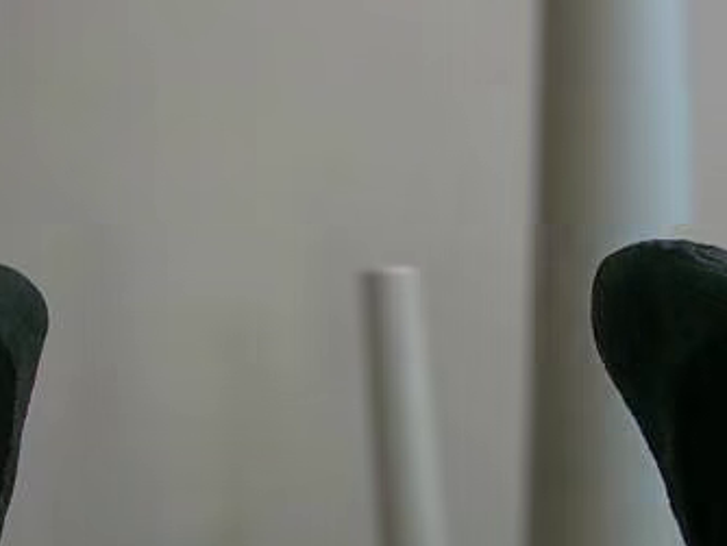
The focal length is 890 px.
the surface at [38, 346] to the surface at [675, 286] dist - 6.7 cm
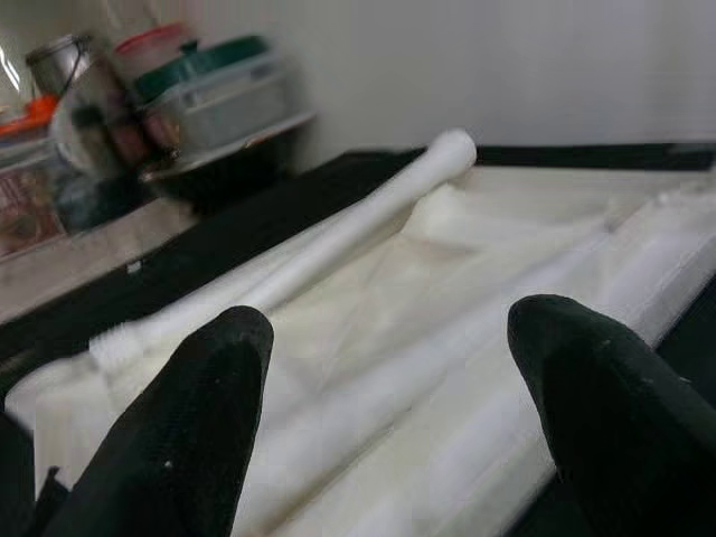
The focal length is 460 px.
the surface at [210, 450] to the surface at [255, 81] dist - 90.6 cm
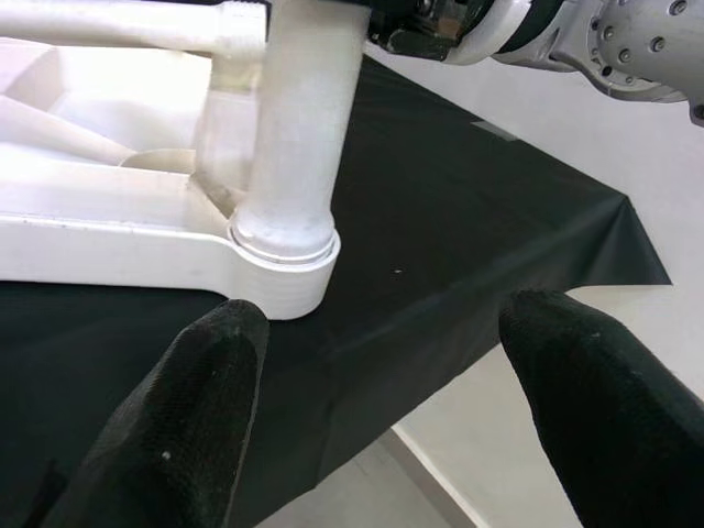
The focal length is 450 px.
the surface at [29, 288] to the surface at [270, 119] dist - 14.9 cm
